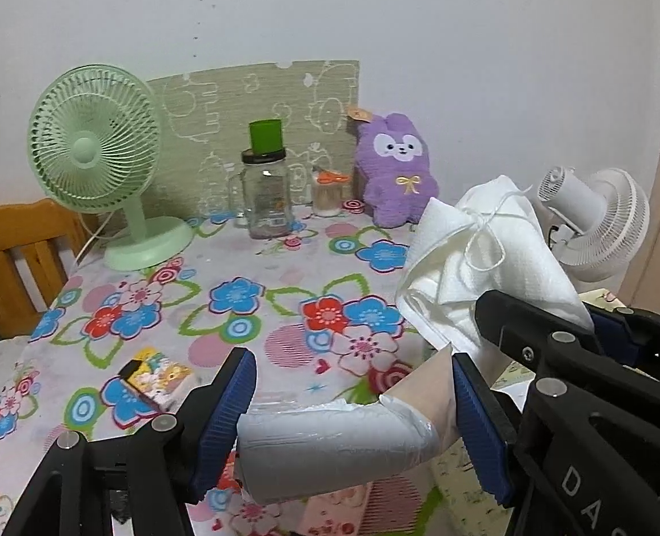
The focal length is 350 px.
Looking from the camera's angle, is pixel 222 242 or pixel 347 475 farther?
pixel 222 242

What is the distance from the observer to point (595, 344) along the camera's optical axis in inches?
3.20

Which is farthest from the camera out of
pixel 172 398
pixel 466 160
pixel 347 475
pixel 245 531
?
pixel 466 160

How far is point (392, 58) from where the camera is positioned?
0.575 meters

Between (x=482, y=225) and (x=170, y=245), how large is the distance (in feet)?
1.713

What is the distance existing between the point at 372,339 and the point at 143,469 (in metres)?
0.316

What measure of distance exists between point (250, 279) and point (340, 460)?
39.6cm

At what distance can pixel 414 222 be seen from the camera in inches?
23.44

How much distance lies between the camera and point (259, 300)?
1.391ft

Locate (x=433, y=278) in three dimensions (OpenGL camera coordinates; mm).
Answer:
(40, -4, -132)

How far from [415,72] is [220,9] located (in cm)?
38.8

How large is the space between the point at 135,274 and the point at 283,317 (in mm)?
269

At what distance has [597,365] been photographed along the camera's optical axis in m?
0.064

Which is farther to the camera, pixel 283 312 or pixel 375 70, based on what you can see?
pixel 375 70

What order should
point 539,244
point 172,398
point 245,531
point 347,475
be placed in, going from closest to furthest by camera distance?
point 347,475
point 539,244
point 245,531
point 172,398

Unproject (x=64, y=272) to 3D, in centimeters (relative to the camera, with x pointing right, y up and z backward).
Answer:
(-61.8, -1.4, -64.8)

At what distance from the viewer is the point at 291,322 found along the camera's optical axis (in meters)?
0.389

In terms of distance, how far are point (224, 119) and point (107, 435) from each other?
1.778 ft

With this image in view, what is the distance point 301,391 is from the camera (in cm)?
30.6

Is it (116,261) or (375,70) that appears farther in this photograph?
(375,70)

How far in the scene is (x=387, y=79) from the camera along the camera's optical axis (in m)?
0.595

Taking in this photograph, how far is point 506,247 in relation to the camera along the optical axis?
114mm

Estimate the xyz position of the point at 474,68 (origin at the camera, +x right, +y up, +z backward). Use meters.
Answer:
(0.296, 0.415, -0.601)
